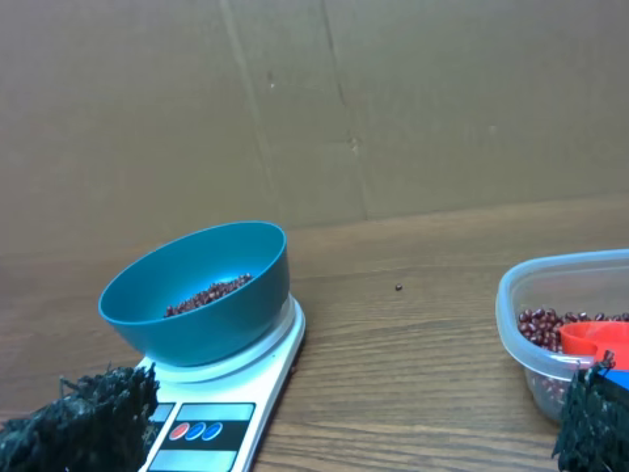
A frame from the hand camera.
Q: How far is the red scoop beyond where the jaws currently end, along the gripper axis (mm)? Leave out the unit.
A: 132
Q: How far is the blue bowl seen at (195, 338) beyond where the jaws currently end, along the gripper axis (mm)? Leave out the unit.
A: 188
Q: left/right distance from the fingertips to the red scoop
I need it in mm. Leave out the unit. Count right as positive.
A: +135
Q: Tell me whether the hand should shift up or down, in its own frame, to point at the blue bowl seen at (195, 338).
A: down
